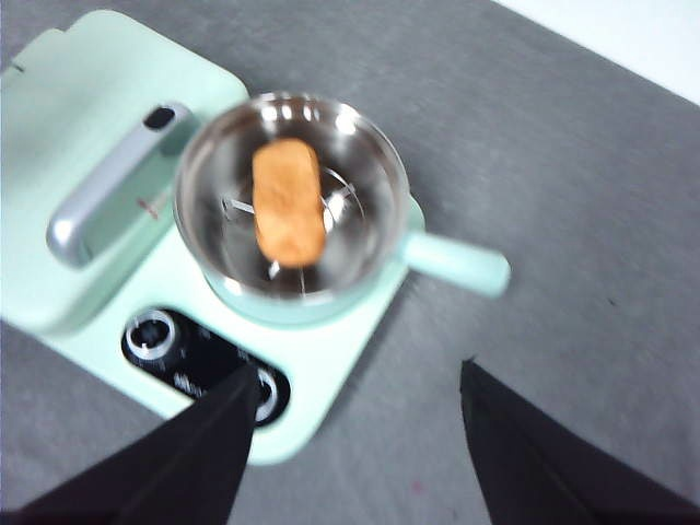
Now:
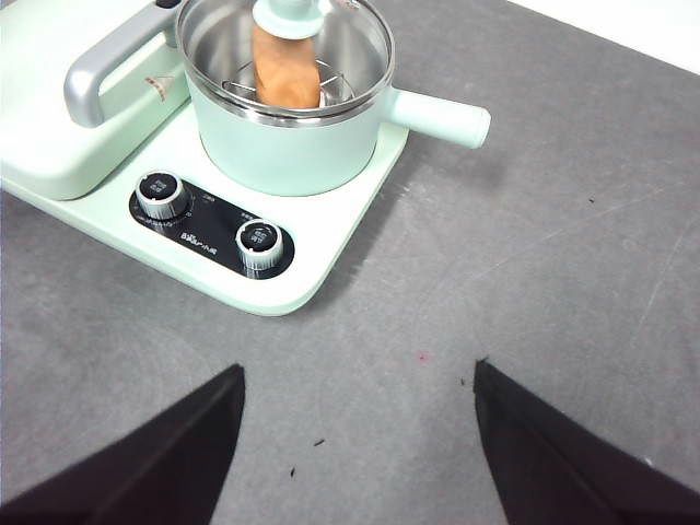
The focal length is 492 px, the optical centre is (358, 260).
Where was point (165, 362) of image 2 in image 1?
hidden
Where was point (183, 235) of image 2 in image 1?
[175, 375]
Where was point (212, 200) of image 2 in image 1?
[207, 337]
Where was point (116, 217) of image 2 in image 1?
[108, 356]
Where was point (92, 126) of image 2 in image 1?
[78, 268]
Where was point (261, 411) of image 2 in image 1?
out of view
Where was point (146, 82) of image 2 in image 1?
[137, 205]
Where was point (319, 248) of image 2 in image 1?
[316, 392]
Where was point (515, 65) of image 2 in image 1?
[548, 122]
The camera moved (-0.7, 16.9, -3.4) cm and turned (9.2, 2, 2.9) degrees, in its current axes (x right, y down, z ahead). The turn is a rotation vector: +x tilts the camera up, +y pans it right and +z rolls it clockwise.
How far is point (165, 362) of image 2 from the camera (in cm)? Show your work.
Match in image 1: hidden, so can't triangulate
Depth: about 37.8 cm
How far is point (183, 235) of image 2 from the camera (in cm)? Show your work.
Match in image 1: (175, 375)
Lens distortion: small
Corrected for the turn = (175, 375) rotated by (-9.2, -2, -2.9) degrees = (153, 475)
Disparity in y = 475 - 235 = 240 px
Pixels from centre = 475 - 260 = 215 px
Depth = (focal length * move down - pixels from centre * move ahead) / disparity = (492 * 16.9 - 215 * (-3.4)) / 240 = (8314.8 - (-731)) / 240 = 9045.8 / 240 = 37.7 cm
